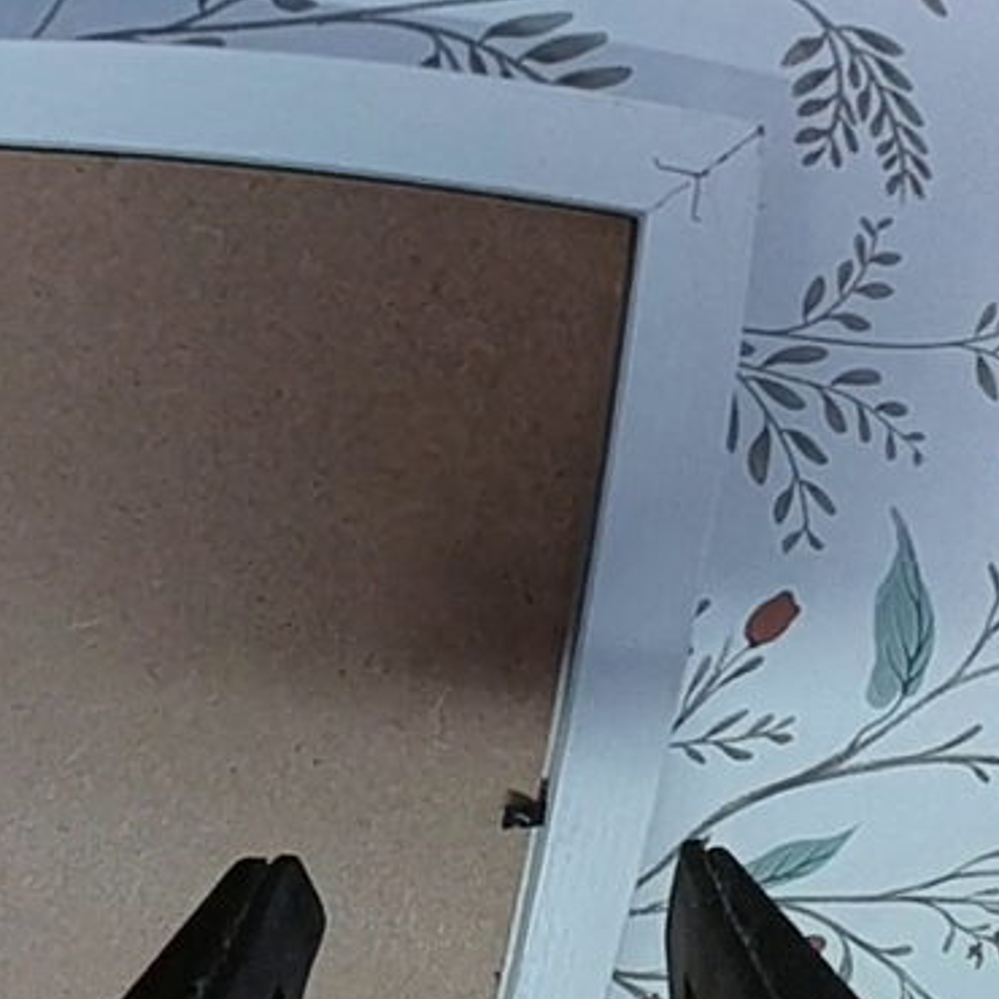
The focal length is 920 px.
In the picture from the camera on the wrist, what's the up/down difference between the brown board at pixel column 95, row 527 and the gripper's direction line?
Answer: up by 22 millimetres
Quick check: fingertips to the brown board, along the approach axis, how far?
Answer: ~43 millimetres
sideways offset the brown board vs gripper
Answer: left by 54 millimetres
